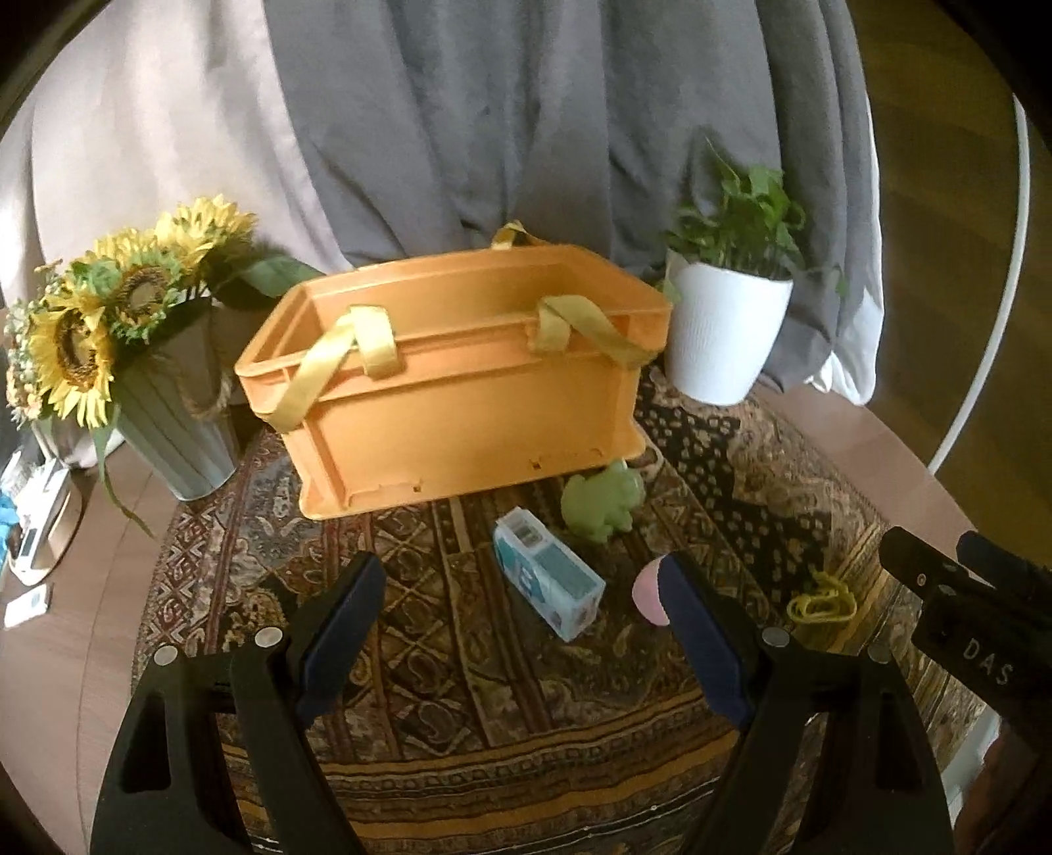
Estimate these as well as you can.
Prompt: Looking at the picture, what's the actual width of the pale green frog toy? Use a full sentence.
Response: The estimated width of the pale green frog toy is 2.4 in.

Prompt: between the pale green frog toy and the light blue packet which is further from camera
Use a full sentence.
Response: Of the pair the pale green frog toy and the light blue packet, the one farther out is the pale green frog toy.

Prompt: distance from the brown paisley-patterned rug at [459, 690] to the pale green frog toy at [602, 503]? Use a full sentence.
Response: The brown paisley-patterned rug and the pale green frog toy are 6.1 in apart.

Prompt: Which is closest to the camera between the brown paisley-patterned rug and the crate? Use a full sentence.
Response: Of the brown paisley-patterned rug and the crate, nearest the camera position is the brown paisley-patterned rug.

